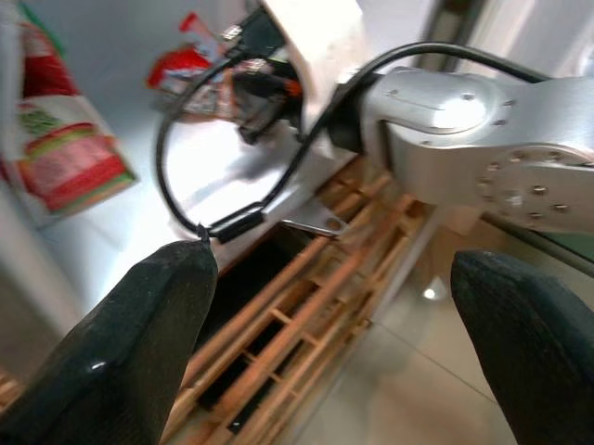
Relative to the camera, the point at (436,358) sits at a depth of 35.3 inches.
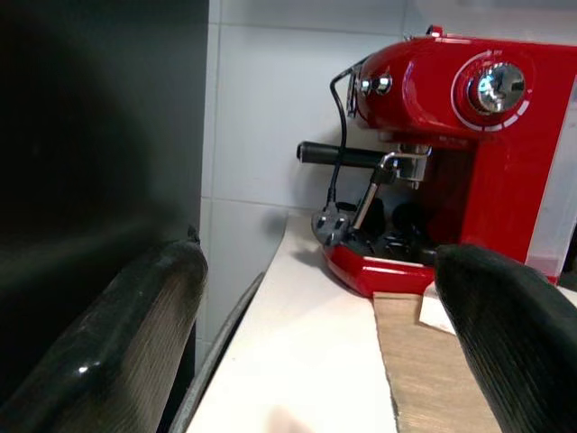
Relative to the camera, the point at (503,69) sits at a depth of 13.0 inches.
